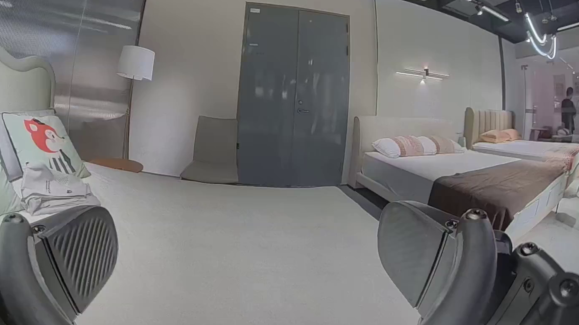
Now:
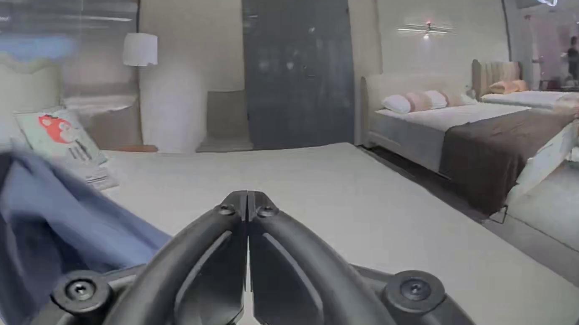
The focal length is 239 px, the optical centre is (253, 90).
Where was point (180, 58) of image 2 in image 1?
[175, 77]
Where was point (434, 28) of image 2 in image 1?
[431, 73]
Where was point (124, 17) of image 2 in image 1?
[126, 25]
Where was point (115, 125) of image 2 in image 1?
[103, 134]
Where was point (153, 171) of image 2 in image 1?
[136, 194]
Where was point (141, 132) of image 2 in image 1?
[127, 146]
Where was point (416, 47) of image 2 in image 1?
[411, 92]
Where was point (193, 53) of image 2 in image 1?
[189, 74]
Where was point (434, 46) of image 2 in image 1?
[430, 91]
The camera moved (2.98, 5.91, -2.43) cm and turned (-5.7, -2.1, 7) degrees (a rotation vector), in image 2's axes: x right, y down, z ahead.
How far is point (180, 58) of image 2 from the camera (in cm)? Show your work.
Same point in image 1: (175, 77)
Lens distortion: small
Corrected for the turn = (175, 77) rotated by (5.7, 2.1, -7) degrees = (182, 62)
Disparity in y = 62 - 58 = 4 px, too small to triangulate
Depth: about 289.6 cm
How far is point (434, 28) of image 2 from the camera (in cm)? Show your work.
Same point in image 1: (431, 73)
Lens distortion: too large to triangulate
Depth: about 293.7 cm
